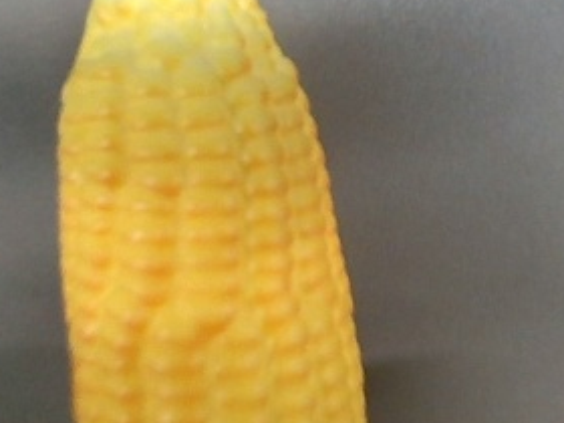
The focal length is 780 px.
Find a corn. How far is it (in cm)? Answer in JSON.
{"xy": [218, 373], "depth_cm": 11.6}
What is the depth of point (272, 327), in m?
0.119
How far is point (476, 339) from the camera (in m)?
0.167
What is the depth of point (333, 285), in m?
0.130
